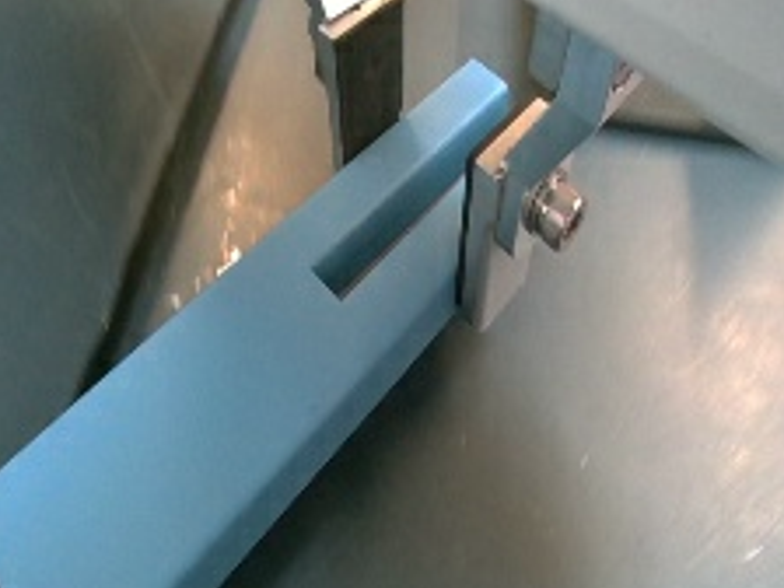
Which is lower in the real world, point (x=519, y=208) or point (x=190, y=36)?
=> point (x=190, y=36)
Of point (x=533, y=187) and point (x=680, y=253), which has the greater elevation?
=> point (x=533, y=187)
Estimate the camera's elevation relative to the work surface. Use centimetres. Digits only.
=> 13.1
